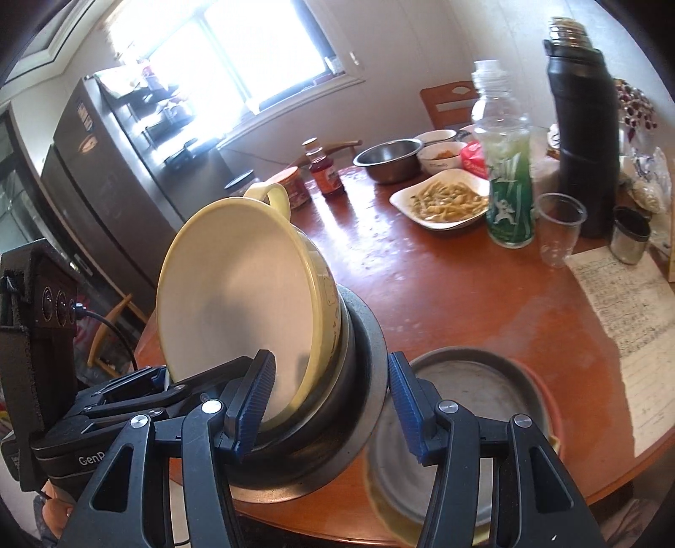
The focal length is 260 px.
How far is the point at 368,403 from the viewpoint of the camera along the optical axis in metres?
0.11

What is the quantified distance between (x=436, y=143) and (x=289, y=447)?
60.1cm

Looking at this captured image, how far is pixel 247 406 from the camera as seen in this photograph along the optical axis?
0.256ft

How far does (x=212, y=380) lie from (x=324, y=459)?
0.219ft

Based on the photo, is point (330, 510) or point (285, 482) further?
point (330, 510)

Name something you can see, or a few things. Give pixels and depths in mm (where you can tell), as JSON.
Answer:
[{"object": "black flask", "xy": [584, 139]}, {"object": "fridge", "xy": [97, 169]}, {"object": "grey plate", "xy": [464, 392], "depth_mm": 176}, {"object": "green-labelled bottle", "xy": [506, 177], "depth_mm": 222}, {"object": "paper sheet", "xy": [629, 312]}, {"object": "clear cup", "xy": [559, 228]}]

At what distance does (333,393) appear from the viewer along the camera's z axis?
0.349 feet

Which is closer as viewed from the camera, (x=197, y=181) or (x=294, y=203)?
(x=294, y=203)

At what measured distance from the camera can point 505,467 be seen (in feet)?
0.17

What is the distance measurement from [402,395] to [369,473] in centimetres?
9.6

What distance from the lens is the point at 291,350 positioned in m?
0.13

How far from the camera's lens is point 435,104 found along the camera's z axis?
0.89 metres

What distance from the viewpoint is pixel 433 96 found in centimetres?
86.9

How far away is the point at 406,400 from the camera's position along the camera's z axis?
0.08m

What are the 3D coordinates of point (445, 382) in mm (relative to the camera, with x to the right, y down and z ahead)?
(89, 75, 184)

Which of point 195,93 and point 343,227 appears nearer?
point 343,227

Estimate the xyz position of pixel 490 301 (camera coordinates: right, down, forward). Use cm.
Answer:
(17.5, 1.5, 25.1)

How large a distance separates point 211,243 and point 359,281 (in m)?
0.25
